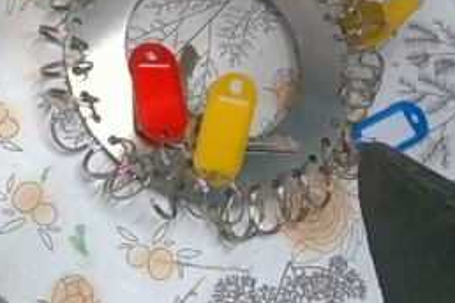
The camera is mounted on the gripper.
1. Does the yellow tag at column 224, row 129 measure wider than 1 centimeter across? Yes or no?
yes
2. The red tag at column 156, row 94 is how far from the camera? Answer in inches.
11.8 inches
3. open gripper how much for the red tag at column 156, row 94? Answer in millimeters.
22 millimeters
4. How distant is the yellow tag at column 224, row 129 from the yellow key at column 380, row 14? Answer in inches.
4.3 inches
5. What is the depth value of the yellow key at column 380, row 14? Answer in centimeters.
34.2 centimeters
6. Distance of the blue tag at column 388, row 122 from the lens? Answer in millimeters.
345 millimeters
